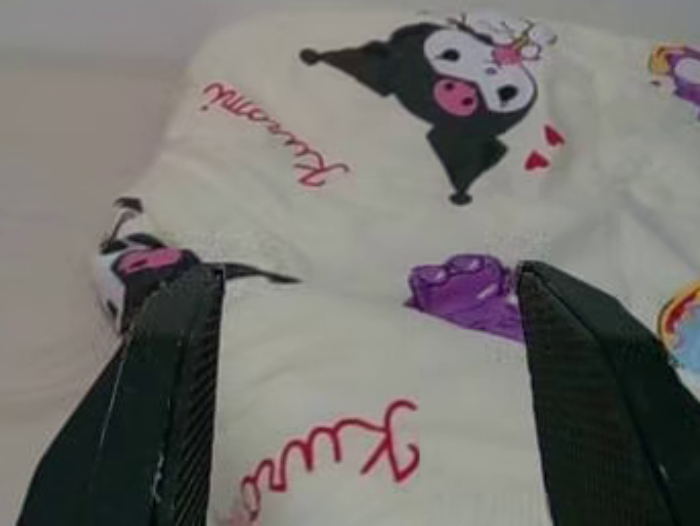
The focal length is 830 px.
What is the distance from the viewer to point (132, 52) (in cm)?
91.8

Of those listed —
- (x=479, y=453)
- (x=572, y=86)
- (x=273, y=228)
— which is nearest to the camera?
(x=479, y=453)

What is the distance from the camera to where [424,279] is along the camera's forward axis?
0.58 meters

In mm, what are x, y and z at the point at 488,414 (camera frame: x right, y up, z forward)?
(69, -75, 430)

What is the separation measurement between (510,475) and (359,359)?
9.6 centimetres

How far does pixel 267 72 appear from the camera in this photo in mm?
744

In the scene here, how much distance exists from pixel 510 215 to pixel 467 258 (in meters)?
0.08

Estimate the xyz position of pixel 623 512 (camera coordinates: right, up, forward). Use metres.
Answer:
(0.025, -0.023, 0.082)

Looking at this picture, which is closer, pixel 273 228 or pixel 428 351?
pixel 428 351

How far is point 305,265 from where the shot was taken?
596 millimetres

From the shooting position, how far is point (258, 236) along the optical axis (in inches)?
24.04

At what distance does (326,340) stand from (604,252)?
0.903 feet

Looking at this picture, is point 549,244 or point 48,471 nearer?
point 48,471

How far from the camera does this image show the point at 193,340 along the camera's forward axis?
86 mm

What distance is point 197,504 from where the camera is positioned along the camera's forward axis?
0.09 m

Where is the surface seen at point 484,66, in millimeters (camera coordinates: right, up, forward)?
(126, 186, 777)

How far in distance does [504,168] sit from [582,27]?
231mm

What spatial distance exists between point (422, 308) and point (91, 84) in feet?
1.67

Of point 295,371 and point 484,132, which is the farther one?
point 484,132

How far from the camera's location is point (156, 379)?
80mm

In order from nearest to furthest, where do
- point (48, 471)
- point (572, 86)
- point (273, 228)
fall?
point (48, 471)
point (273, 228)
point (572, 86)

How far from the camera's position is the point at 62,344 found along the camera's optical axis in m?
0.58
